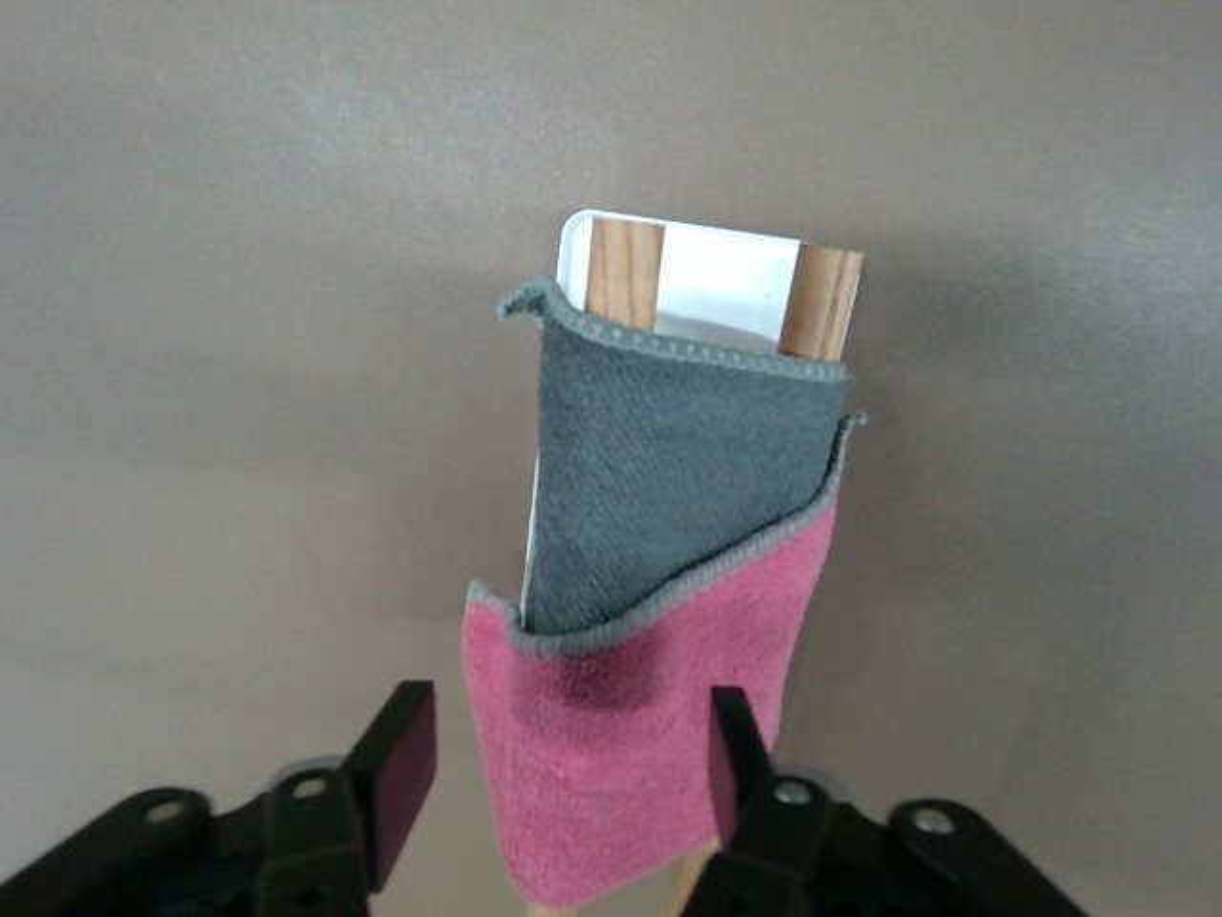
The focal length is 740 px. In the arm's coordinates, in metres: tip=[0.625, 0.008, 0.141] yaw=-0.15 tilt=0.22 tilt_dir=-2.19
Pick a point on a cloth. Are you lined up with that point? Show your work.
Cloth: at (650, 633)
Going straight down, the gripper lands at: (576, 721)
Gap right in the picture ≈ 0.017 m
Gap up in the picture ≈ 0.022 m
Picture right, in the arm's axes = (cos(yaw), sin(yaw)) = (cos(-0.15), sin(-0.15)) = (0.989, -0.149)
Picture up, in the arm's axes = (-sin(yaw), cos(yaw)) = (0.149, 0.989)
Move = gap right × picture right + gap up × picture up = 0.017 × (0.989, -0.149) + 0.022 × (0.149, 0.989) = (0.020, 0.019) m
New position = tip + move = (0.625, 0.008) + (0.020, 0.019) = (0.645, 0.027) m
Length of the move = √(0.020² + 0.019²) = 0.028 m
Lined up (within 0.02 m)? 0.028 ≥ 0.02, so no
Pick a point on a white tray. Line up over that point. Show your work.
White tray: at (716, 285)
Going straight down, the gripper lands at: (576, 721)
Gap right in the picture ≈ 0.034 m
Gap up in the picture ≈ 0.094 m
Picture right, in the arm's axes = (cos(yaw), sin(yaw)) = (cos(-0.15), sin(-0.15)) = (0.989, -0.149)
Picture up, in the arm's axes = (-sin(yaw), cos(yaw)) = (0.149, 0.989)
Move = gap right × picture right + gap up × picture up = 0.034 × (0.989, -0.149) + 0.094 × (0.149, 0.989) = (0.048, 0.088) m
New position = tip + move = (0.625, 0.008) + (0.048, 0.088) = (0.673, 0.096) m
Length of the move = √(0.048² + 0.088²) = 0.100 m
Lined up before the move (within 0.02 m)? 0.100 ≥ 0.02, so no
